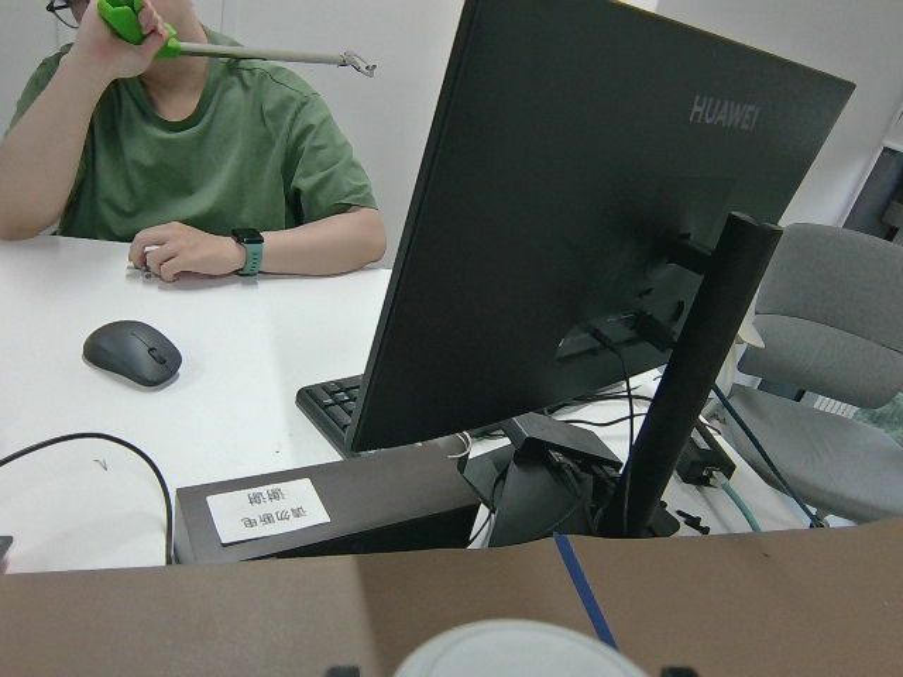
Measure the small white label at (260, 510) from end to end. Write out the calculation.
True size ≈ 7.7 cm
Endpoints: (214, 520), (319, 499)
Apparent size = √((319 - 214)² + (520 - 499)²) = 107 px
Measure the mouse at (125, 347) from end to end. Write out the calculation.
True size ≈ 9.7 cm
Endpoints: (92, 333), (178, 369)
Apparent size = √((178 - 92)² + (369 - 333)²) = 93 px
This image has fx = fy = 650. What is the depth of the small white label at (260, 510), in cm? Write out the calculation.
Distance = focal length × true size / apparent size = 650 × 7.7 / 107 = 46.8 cm
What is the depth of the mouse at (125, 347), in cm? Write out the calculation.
Distance = focal length × true size / apparent size = 650 × 9.7 / 93 = 67.8 cm
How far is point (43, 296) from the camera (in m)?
0.78
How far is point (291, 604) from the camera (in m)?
0.38
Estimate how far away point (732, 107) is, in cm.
50.0
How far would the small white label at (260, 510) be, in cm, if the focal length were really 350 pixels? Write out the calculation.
Distance = focal length × true size / apparent size = 350 × 7.7 / 107 = 25.2 cm
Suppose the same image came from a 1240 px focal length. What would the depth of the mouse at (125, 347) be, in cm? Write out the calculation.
Distance = focal length × true size / apparent size = 1240 × 9.7 / 93 = 129.3 cm
